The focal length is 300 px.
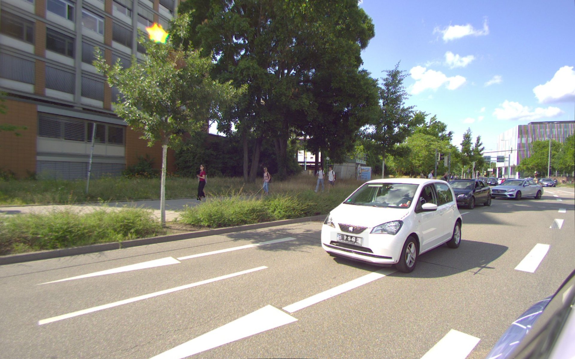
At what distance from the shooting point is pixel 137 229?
684 centimetres

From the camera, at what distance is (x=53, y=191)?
37.0 feet

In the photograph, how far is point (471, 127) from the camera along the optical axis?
2941 centimetres

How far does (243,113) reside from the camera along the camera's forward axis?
57.3 ft

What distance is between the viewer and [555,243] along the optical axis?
6831mm

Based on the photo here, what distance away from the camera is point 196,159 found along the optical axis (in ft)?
86.8

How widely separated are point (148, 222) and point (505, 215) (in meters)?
12.9

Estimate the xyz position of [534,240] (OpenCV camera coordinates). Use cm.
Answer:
(599, 148, 709)

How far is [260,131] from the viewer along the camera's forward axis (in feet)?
56.2

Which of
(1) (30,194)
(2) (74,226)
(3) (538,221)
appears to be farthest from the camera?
(1) (30,194)

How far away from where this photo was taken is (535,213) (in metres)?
12.3

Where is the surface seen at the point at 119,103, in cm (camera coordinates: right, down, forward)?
(-424, -180, 766)

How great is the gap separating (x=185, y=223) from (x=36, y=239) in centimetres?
331

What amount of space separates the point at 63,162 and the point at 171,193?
10.3 m

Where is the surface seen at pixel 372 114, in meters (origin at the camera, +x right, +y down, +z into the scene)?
(4.45, -2.95, 14.85)

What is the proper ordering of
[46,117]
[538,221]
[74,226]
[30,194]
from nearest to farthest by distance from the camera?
[74,226] → [538,221] → [30,194] → [46,117]

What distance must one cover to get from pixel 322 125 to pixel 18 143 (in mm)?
18454

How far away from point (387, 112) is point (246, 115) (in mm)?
7580

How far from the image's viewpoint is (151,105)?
665 centimetres

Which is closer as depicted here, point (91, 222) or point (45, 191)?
point (91, 222)

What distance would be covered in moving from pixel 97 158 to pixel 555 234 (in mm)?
24777

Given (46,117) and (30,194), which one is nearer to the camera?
(30,194)

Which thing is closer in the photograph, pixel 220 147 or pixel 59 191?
pixel 59 191
